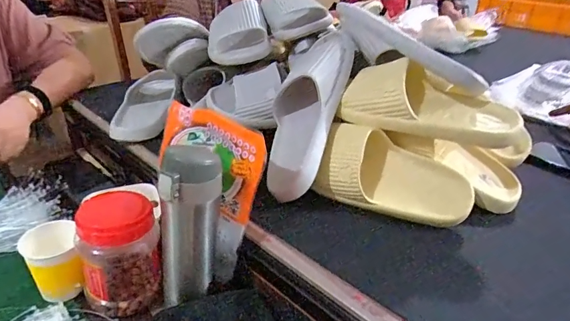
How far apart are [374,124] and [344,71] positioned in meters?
0.09

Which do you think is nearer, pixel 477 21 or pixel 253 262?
pixel 253 262

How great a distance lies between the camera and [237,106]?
65.0cm

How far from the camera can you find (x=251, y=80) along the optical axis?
0.66 m

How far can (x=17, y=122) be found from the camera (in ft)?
2.38

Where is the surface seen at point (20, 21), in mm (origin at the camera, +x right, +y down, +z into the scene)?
(-563, -297, 875)

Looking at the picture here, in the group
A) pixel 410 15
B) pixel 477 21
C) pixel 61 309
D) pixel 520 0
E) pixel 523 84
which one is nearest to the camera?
pixel 61 309

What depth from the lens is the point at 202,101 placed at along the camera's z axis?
67.7cm

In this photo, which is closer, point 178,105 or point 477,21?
point 178,105

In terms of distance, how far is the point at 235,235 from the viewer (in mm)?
513

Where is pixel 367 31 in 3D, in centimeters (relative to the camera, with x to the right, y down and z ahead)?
(11.4, -17.9, 56.7)

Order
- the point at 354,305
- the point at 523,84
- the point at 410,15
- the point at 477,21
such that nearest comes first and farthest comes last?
the point at 354,305 → the point at 523,84 → the point at 477,21 → the point at 410,15

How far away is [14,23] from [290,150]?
2.360 ft

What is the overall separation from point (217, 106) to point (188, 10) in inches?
20.76

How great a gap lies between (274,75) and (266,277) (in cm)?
31.2

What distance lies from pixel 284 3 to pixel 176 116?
312 mm

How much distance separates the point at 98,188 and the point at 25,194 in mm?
143

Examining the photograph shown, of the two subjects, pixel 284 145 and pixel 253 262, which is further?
pixel 284 145

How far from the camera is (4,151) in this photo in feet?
2.29

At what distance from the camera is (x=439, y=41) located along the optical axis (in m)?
1.41

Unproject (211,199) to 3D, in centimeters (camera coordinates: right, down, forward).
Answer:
(-8.2, 4.4, 45.7)

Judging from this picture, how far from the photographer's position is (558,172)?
0.67 meters

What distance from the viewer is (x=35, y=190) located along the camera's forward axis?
66.3cm
